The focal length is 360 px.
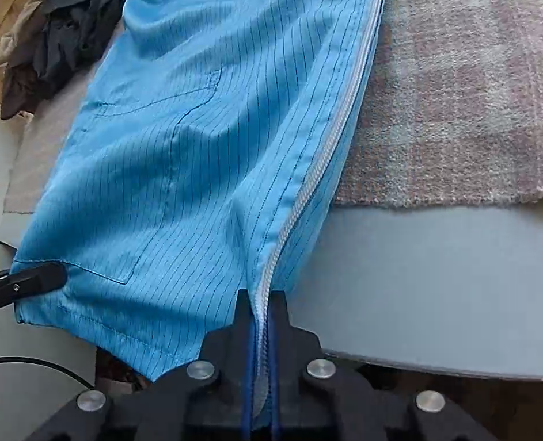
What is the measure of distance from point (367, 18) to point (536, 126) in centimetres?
8.9

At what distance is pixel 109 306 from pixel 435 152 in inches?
7.18

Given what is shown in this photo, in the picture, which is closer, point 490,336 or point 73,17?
point 490,336

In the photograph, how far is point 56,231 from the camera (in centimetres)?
20.5

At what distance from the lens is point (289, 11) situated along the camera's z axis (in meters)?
0.176

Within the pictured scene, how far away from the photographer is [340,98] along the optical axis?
0.435 feet

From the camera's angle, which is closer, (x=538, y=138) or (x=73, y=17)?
(x=538, y=138)

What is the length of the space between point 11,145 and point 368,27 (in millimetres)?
757

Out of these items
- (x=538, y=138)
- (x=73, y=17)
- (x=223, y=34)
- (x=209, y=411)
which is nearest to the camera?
(x=209, y=411)

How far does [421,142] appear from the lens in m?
0.131

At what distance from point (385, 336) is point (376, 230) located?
0.138 ft

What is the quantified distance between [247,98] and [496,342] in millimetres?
154

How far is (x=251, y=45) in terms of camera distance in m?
0.187

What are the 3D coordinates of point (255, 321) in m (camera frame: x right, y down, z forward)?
(-0.005, 0.031, 0.105)

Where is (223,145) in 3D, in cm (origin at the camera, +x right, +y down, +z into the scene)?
(-2.4, -3.7, 17.0)

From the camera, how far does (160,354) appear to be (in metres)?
0.160

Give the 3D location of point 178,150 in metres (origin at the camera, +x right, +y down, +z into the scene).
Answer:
(-0.049, -0.036, 0.178)

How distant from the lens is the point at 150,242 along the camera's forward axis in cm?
18.5

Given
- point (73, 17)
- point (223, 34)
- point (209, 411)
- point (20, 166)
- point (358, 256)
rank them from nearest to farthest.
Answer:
point (209, 411) < point (358, 256) < point (223, 34) < point (73, 17) < point (20, 166)

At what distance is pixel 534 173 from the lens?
3.93 inches

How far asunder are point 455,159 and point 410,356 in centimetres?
7.6

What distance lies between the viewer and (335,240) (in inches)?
5.81

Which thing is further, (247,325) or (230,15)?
(230,15)
